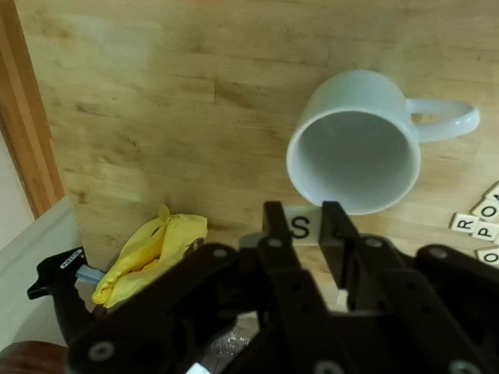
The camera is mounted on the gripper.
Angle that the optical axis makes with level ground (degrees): 53
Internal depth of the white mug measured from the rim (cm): 8.9
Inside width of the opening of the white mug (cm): 7.3
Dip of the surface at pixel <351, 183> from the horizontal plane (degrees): 84
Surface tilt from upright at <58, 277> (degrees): 3
